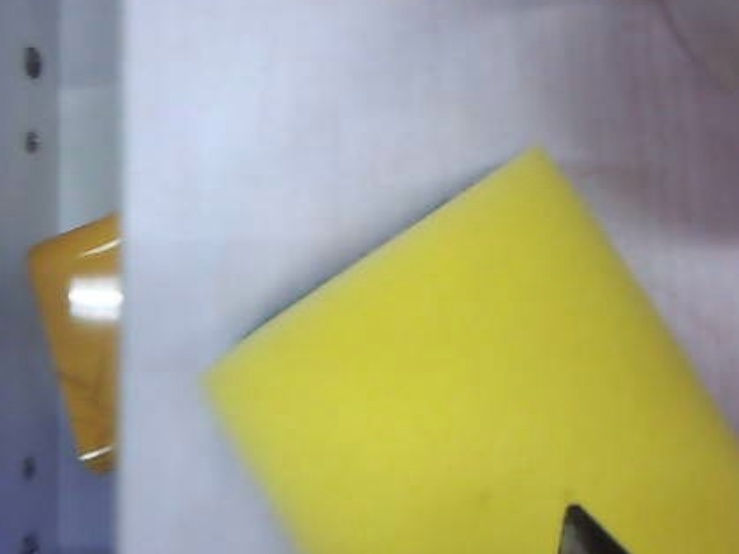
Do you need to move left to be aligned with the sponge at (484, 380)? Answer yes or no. no
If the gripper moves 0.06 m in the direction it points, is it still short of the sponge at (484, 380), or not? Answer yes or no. no
